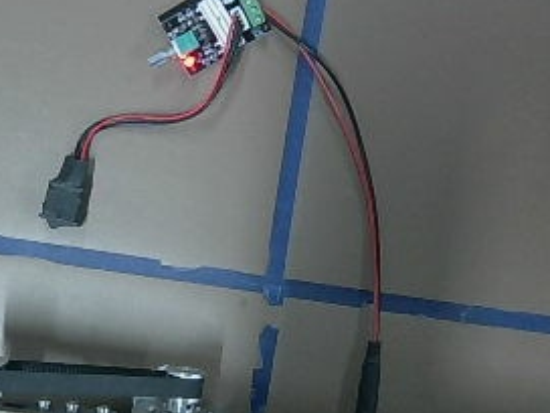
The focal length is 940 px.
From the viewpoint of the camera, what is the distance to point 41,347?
50.0 centimetres

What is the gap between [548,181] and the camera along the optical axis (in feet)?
1.70

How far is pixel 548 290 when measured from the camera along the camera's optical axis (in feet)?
1.71

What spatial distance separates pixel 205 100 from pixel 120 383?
157 millimetres

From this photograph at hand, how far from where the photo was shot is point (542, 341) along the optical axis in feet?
1.71

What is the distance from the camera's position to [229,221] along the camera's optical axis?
50.6cm

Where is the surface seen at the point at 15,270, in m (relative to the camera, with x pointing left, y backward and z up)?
(0.141, -0.498, -0.034)

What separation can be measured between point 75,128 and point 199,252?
94mm

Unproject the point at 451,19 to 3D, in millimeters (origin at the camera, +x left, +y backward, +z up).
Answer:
(-92, -513, 98)

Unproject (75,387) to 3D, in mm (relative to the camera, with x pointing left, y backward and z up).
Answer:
(96, -443, -87)

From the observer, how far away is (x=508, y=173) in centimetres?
51.7

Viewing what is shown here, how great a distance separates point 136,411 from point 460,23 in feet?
0.86

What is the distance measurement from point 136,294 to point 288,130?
120 mm

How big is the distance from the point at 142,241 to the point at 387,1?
181 millimetres

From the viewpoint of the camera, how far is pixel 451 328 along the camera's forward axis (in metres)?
0.52

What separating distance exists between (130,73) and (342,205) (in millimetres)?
134

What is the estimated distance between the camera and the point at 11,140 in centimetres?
49.6

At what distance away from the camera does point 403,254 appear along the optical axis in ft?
1.69
